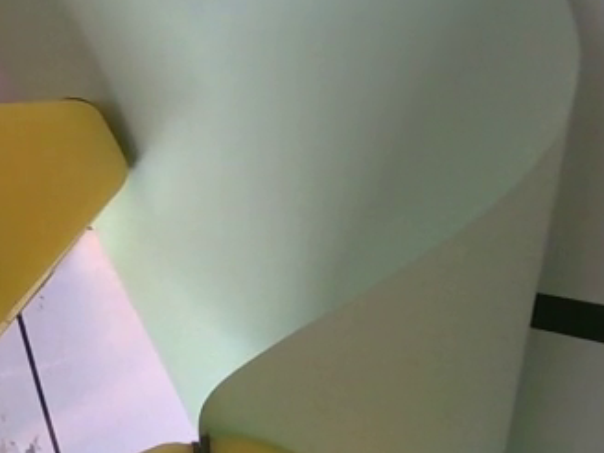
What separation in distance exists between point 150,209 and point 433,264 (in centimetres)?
5.5

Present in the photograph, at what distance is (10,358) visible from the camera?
19.4cm

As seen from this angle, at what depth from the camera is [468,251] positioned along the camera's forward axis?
0.079 m

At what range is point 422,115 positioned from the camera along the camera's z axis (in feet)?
0.259

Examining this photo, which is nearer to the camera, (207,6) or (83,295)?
(207,6)

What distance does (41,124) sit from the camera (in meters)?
0.103

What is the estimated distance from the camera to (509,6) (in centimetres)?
6.9

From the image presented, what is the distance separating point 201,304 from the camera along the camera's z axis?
0.119 metres

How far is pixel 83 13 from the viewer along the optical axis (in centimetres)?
11.4

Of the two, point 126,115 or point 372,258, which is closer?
point 372,258

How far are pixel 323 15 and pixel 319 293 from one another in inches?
1.43

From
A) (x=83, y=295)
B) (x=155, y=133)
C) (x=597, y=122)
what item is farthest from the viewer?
(x=83, y=295)

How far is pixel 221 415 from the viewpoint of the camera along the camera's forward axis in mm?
96

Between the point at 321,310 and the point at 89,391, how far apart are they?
0.086m

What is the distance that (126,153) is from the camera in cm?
12.0

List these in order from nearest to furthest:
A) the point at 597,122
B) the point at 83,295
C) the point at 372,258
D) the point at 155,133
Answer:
1. the point at 597,122
2. the point at 372,258
3. the point at 155,133
4. the point at 83,295

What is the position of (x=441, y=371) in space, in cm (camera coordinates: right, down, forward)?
(1.5, 1.6, 8.4)

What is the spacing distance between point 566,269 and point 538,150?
1.2 cm

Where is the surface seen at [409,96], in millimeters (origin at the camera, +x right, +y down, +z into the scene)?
(11, -14, 79)

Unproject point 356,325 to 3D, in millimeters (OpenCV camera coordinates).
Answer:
(6, 12, 88)

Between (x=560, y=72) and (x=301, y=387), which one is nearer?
(x=560, y=72)

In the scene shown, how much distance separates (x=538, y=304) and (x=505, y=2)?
0.098ft
